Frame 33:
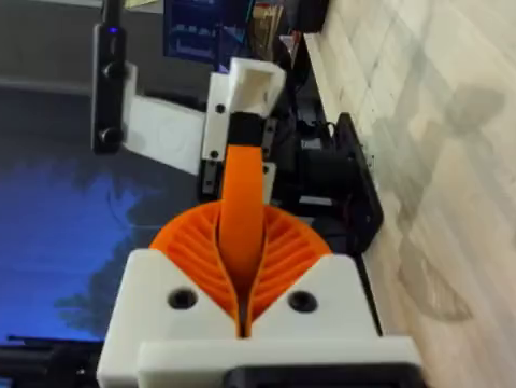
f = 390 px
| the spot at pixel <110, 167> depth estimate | 2879 millimeters |
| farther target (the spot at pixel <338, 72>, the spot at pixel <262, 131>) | the spot at pixel <338, 72> |
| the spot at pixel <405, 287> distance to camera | 374 millimeters |
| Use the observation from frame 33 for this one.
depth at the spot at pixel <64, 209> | 2586 millimeters |
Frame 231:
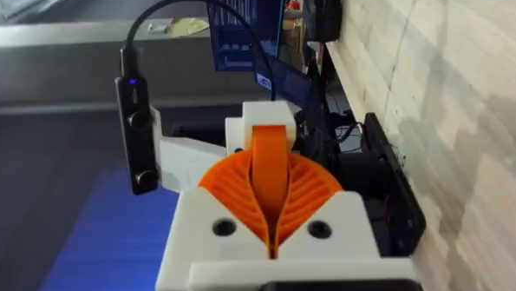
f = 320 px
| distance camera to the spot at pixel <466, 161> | 253 millimeters |
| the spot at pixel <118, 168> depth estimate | 2923 millimeters |
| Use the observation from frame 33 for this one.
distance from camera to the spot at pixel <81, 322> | 2160 millimeters |
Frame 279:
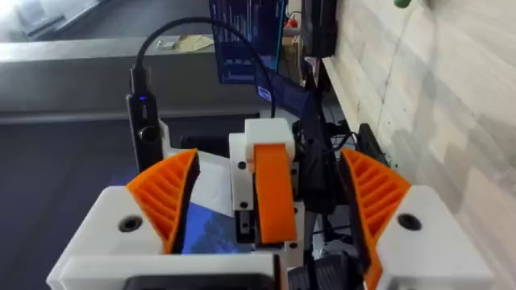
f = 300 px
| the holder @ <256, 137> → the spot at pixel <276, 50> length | 1477 millimeters |
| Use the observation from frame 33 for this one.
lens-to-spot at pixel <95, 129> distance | 381 millimeters |
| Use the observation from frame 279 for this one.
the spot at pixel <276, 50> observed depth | 1595 millimeters |
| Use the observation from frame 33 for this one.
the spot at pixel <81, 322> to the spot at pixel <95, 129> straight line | 2118 millimeters |
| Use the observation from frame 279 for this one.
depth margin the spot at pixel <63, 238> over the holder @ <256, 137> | 2228 millimeters |
